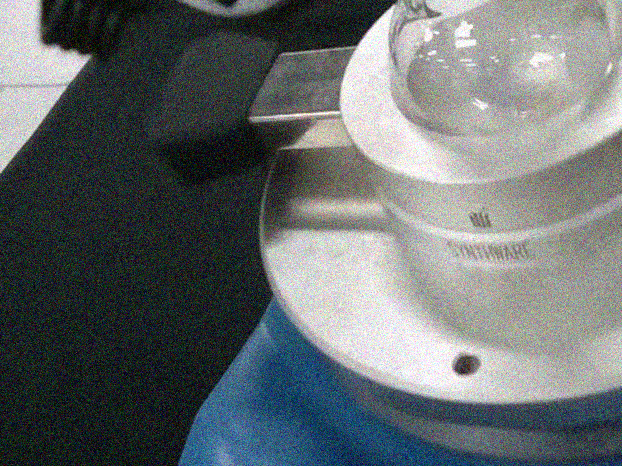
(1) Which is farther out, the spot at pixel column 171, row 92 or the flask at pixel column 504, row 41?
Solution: spot at pixel column 171, row 92
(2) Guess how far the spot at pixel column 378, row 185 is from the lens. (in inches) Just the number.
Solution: 8.6
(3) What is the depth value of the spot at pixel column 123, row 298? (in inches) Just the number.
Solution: 14.9
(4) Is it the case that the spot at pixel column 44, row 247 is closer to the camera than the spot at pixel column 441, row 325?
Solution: No.
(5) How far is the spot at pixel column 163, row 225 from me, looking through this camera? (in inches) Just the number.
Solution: 15.7
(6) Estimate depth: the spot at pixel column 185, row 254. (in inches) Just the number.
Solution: 15.0
